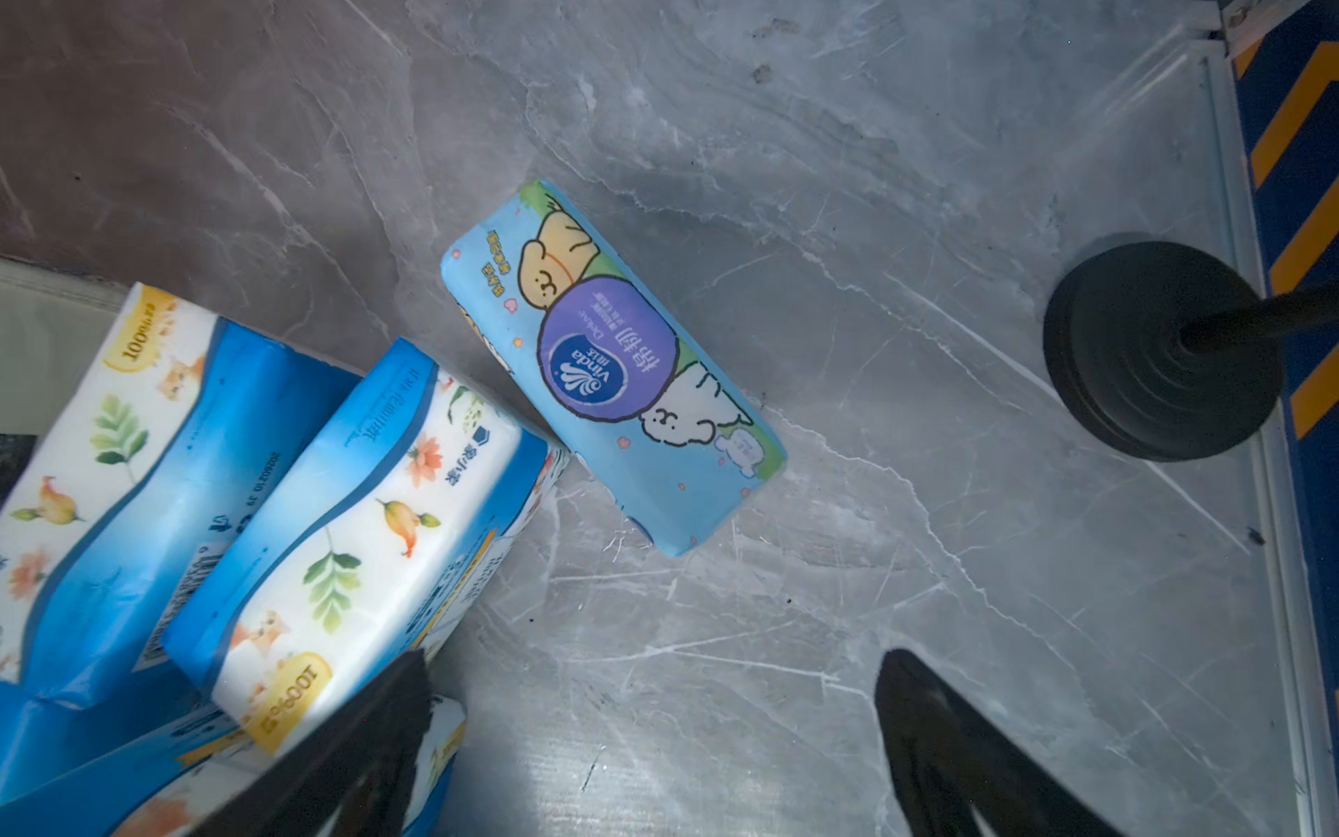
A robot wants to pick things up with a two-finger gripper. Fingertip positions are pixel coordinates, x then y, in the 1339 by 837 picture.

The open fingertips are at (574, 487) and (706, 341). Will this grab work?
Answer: Yes

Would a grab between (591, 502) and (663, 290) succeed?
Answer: Yes

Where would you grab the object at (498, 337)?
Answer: [[536, 446], [683, 310]]

